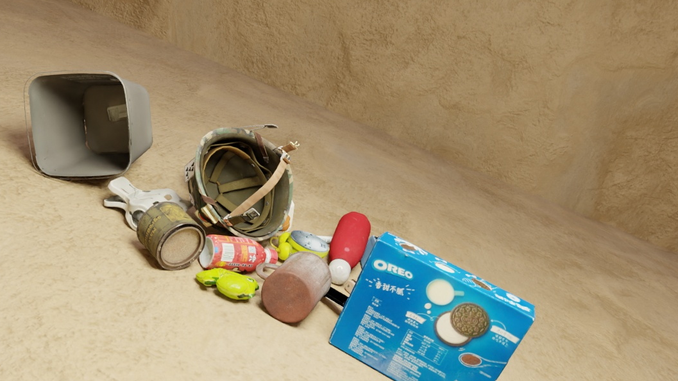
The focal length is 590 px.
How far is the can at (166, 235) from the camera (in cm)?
96.2
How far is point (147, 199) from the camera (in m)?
1.036
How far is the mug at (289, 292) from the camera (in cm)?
96.3
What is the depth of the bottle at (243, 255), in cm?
102.5
